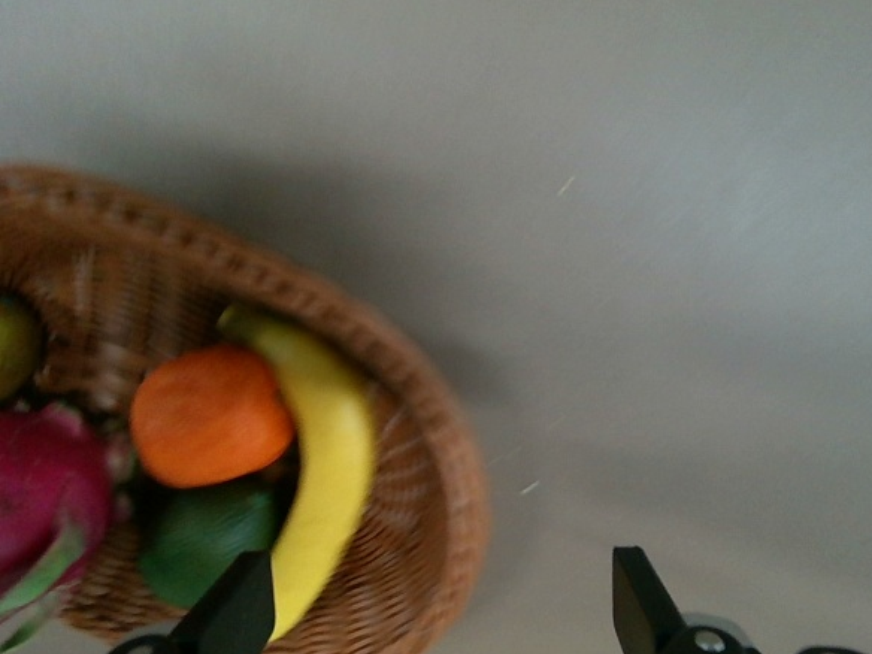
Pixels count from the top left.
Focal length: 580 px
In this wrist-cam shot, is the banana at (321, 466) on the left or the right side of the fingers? left
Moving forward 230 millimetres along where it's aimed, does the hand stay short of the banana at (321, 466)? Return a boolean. false
